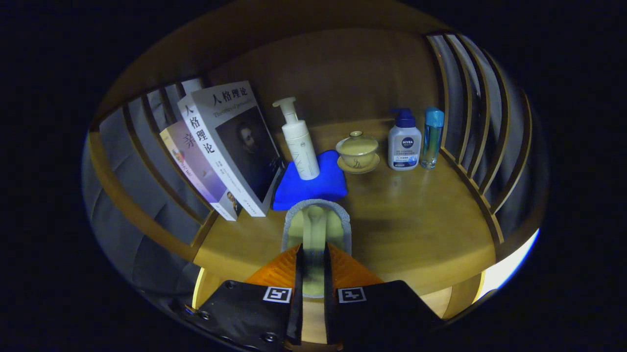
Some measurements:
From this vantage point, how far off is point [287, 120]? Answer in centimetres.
25.0 centimetres.

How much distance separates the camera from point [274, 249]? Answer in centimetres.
22.3 centimetres.

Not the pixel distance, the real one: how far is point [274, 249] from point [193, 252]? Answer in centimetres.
18.9 centimetres.

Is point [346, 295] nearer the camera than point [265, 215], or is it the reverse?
Point [346, 295].

